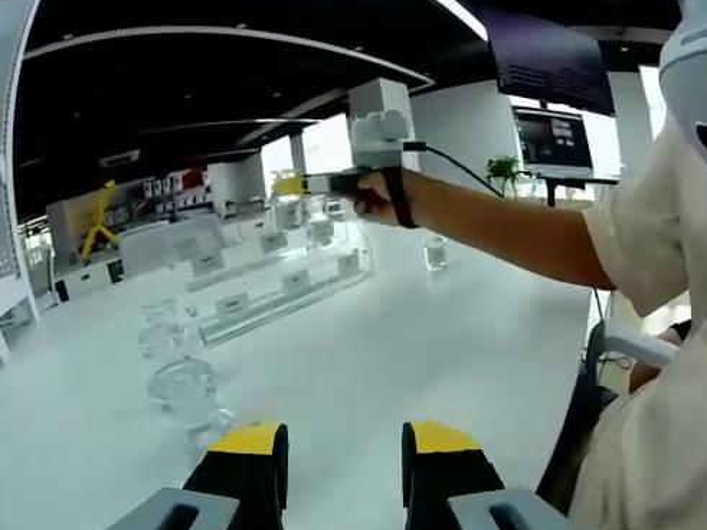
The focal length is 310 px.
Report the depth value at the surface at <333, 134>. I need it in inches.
202.6

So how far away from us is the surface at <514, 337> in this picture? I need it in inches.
11.5

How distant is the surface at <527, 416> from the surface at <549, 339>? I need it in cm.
12.6

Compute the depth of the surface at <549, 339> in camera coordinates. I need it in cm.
27.4

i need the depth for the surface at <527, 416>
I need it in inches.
7.2

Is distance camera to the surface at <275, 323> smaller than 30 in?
yes

